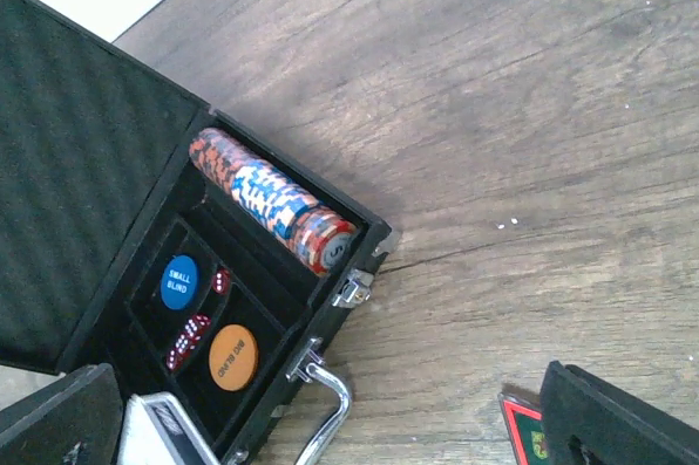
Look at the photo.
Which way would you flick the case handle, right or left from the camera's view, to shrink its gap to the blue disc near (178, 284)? Left
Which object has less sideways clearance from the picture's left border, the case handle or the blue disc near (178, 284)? The blue disc
